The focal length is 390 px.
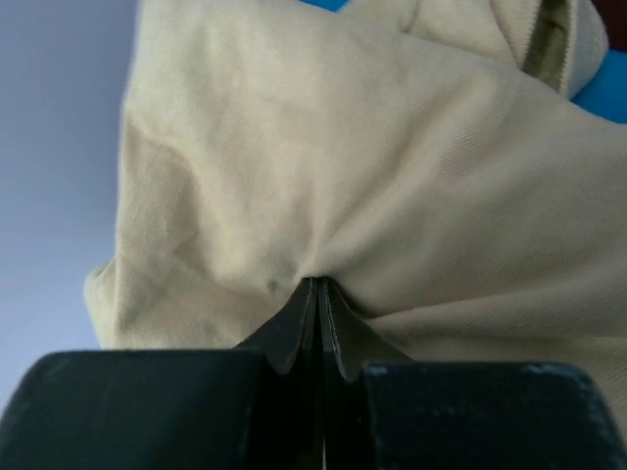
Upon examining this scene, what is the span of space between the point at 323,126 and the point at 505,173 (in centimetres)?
6.1

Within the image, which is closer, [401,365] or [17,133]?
[401,365]

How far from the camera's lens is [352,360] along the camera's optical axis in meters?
0.07

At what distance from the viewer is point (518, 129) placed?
108 mm

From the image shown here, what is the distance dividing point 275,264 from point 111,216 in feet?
0.51

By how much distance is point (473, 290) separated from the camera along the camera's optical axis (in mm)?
113

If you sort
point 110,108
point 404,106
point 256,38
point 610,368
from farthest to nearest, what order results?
point 110,108, point 256,38, point 404,106, point 610,368

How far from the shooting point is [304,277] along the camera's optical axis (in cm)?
13.9

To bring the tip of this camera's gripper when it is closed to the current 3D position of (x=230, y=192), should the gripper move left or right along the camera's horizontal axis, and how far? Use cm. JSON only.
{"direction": "left", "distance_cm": 3.4}

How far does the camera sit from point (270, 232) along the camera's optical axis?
0.14m

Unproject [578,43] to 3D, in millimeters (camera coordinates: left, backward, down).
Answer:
(-72, -106, -55)

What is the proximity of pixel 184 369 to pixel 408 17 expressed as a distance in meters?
0.14

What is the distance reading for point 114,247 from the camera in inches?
9.73

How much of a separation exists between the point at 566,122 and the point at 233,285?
12.3 cm

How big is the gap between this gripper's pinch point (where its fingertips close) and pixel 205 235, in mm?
52

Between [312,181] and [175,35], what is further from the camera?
[175,35]

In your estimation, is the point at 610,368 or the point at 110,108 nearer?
the point at 610,368

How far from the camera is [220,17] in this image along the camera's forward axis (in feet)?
0.51

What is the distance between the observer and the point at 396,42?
0.13 meters

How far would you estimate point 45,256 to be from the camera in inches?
8.75

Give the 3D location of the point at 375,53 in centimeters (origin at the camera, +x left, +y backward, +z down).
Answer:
(-1.8, -12.8, -6.3)

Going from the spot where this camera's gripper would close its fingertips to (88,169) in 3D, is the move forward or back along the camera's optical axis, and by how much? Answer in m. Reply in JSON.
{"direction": "forward", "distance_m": 0.062}

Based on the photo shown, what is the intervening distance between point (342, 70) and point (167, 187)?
0.284 feet

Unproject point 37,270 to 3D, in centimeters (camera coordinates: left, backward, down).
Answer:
(16.7, -22.4, 1.7)

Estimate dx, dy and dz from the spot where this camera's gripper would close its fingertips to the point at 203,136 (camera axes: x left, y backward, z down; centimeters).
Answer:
(4.6, -0.6, -6.0)

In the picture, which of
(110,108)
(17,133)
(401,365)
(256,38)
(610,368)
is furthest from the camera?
(110,108)

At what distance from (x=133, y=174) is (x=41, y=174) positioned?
0.232 feet
